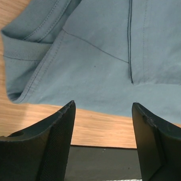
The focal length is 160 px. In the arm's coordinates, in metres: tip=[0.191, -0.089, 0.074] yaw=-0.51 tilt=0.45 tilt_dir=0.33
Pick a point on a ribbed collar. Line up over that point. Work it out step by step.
Ribbed collar: pixel (20, 53)
Spot straight below the gripper: (89, 74)
Offset right in the image ≈ -0.072 m
Offset up in the image ≈ 0.038 m
Image right, in the arm's axes = (cos(yaw), sin(yaw)) = (cos(-0.51), sin(-0.51)) = (0.873, -0.488)
Image up, in the arm's axes = (-sin(yaw), cos(yaw)) = (0.488, 0.873)
Move = offset right × image right + offset up × image up = -0.072 × (0.873, -0.488) + 0.038 × (0.488, 0.873) = (-0.044, 0.068) m
Target = tip + move = (0.191, -0.089) + (-0.044, 0.068) = (0.147, -0.021) m
Distance to move = √((-0.044)² + 0.068²) = 0.081 m
Already lined up (within 0.02 m)? 0.081 ≥ 0.02, so no
